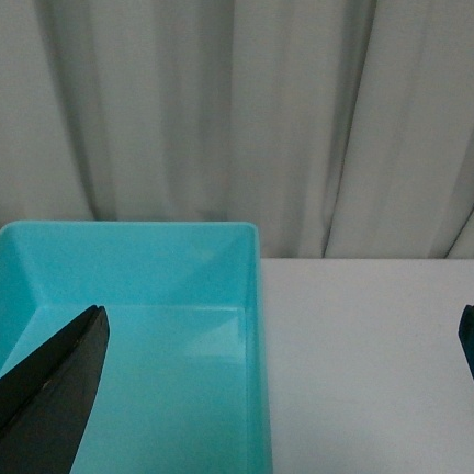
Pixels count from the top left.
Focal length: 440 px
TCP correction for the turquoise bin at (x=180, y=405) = Left: 5.6 cm / down: 24.9 cm
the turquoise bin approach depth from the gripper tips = 15.9 cm
